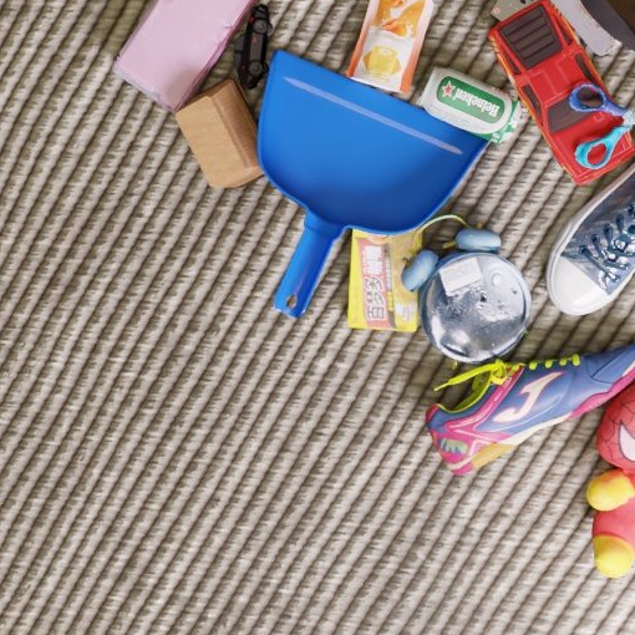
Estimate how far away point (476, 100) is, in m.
1.16
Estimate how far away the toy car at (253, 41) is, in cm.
121.7
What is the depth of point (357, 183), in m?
1.15
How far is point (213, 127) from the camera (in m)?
1.18
